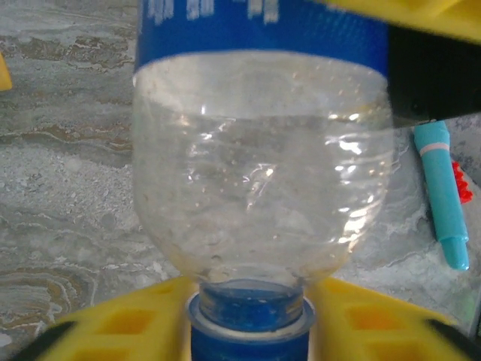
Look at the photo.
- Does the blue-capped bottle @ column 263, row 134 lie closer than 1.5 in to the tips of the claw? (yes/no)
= No
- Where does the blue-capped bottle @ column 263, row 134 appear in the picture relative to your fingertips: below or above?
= Above
